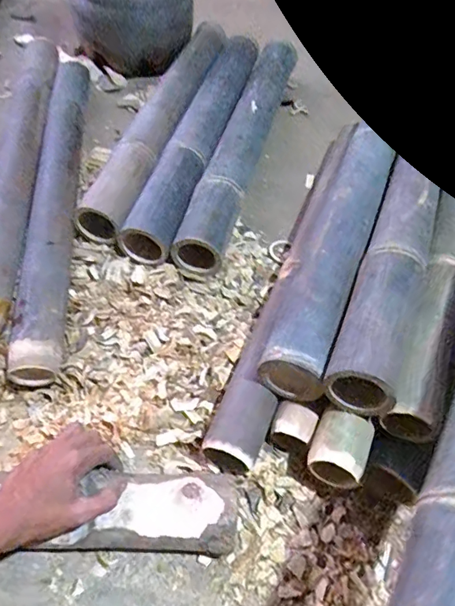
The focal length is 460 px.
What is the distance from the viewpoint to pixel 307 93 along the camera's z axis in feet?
2.955

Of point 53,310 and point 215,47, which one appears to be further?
point 215,47

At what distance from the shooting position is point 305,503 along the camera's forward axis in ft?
1.683

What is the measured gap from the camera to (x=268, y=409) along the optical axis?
521mm

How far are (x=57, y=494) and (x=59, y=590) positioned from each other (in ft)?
0.412

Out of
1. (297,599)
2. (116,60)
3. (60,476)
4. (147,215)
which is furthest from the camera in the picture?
(116,60)

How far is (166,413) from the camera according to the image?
1.775 feet

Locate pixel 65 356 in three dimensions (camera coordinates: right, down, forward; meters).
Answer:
(-0.196, 0.065, 0.556)

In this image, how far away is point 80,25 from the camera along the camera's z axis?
0.784 m

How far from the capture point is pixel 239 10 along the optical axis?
984mm

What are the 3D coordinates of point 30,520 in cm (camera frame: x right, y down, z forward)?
(-17.1, 18.9, 39.9)

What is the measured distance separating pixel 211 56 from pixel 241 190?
0.326 meters

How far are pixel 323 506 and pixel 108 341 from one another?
323 millimetres

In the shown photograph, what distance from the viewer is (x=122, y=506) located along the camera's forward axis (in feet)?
1.471

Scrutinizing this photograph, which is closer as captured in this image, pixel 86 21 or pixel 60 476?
pixel 60 476

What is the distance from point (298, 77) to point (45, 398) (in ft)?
2.489

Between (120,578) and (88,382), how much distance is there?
8.29 inches

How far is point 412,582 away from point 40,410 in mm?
421

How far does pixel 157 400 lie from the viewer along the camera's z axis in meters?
0.551

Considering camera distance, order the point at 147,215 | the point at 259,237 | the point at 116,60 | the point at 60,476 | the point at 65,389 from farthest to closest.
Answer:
the point at 116,60 > the point at 259,237 > the point at 147,215 > the point at 65,389 > the point at 60,476

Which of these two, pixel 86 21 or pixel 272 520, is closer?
pixel 272 520

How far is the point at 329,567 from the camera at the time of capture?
1.564 ft

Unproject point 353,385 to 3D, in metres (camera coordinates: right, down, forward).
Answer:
(0.124, 0.081, 0.453)
